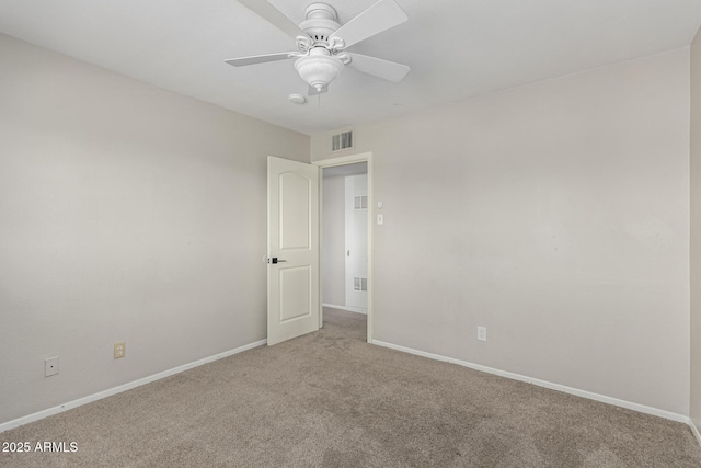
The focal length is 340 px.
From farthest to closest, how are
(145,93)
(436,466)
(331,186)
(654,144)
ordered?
1. (331,186)
2. (145,93)
3. (654,144)
4. (436,466)

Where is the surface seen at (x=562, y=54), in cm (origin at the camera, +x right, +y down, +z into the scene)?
(145, -123, 235)

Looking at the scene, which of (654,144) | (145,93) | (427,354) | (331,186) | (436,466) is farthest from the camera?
(331,186)

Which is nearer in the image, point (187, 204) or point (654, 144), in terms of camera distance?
point (654, 144)

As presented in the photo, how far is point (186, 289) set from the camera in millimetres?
3094

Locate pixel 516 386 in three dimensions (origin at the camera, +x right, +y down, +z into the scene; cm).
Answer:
(132, 122, 274)

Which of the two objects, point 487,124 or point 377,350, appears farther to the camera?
point 377,350

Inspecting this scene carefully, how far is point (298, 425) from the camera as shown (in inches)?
86.2

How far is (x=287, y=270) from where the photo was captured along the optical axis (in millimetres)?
3916

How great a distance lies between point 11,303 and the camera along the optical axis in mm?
2176

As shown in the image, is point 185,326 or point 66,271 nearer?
point 66,271

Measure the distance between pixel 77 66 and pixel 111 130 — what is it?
1.50ft

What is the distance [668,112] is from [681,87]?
0.55 feet

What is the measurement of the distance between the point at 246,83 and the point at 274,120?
0.94 meters

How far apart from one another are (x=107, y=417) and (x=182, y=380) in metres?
0.60

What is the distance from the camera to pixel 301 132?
4.22 meters

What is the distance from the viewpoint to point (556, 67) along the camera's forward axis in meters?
2.54

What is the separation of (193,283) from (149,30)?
6.58 feet

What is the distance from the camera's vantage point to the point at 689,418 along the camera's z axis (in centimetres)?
220

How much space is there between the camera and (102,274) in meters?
2.56

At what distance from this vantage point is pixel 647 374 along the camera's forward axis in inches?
92.6

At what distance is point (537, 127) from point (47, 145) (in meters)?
3.60

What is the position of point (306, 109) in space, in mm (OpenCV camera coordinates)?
(-438, -1233, 3391)
